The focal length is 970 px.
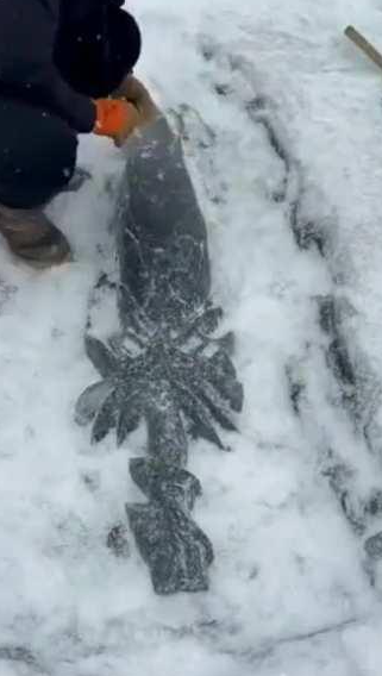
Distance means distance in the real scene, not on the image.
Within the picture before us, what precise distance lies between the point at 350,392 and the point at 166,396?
1.97ft

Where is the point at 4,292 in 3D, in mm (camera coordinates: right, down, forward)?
(-637, -156, 3323)

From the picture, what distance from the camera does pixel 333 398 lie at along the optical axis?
10.4 ft

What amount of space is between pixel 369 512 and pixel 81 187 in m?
1.58

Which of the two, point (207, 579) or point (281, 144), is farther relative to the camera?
point (281, 144)

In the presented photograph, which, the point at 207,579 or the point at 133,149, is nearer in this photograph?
the point at 207,579

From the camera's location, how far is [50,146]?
3017mm

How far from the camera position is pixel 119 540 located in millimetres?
2827

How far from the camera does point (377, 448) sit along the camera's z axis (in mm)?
3012

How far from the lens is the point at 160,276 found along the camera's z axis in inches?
128

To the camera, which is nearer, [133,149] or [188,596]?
[188,596]

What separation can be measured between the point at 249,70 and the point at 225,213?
0.78 metres

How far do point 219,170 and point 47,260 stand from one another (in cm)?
80

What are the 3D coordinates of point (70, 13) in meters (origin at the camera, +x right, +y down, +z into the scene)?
(-0.36, -0.98, 2.97)

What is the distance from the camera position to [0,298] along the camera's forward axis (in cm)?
330

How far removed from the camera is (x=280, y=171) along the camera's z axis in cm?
373

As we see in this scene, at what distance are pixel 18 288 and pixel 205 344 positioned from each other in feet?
2.23

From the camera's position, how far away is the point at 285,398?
3.18 m

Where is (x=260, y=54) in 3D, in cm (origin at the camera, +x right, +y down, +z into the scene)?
(29, -119, 410)

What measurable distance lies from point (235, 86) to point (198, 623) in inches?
88.3

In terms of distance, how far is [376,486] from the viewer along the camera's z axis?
295 cm
